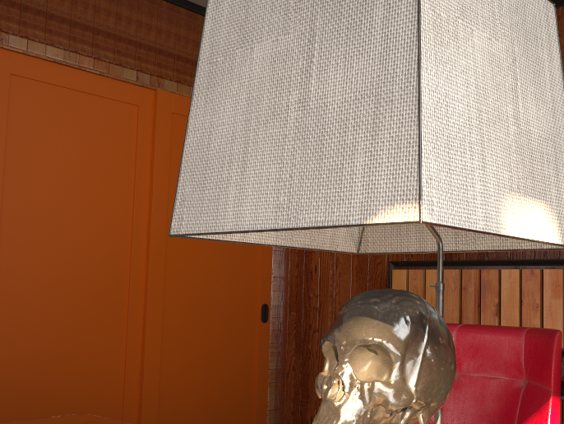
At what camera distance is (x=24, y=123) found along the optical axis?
3352 mm

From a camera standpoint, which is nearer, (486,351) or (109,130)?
(486,351)

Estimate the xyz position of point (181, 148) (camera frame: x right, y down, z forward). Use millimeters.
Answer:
(-531, -335, 3927)

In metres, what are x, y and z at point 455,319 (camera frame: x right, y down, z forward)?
(0.76, 0.47, 3.13)

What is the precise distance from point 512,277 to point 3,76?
7.71 ft

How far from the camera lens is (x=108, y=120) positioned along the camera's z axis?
12.0 feet

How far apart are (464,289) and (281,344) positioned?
4.88 ft

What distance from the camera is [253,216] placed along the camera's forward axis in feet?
2.25

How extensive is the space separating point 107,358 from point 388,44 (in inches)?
127

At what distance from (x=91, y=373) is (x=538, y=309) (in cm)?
207

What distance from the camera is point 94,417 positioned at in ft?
7.60

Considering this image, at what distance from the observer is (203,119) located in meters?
0.77

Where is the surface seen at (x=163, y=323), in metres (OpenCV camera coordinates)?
(-0.61, 0.57, 3.78)

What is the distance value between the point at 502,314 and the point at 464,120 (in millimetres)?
2527

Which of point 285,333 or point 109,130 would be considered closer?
point 109,130

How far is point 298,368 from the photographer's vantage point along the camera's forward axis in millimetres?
4184

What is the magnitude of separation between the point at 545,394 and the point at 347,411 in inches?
54.8

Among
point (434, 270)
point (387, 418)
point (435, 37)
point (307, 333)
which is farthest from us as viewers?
point (307, 333)

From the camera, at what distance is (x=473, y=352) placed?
2241 mm

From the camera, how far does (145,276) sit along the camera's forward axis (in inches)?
147

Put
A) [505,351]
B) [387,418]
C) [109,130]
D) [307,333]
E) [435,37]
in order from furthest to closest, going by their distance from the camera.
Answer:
[307,333], [109,130], [505,351], [387,418], [435,37]

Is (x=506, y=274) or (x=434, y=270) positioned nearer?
(x=506, y=274)

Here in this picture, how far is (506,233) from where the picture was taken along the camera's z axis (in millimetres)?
649
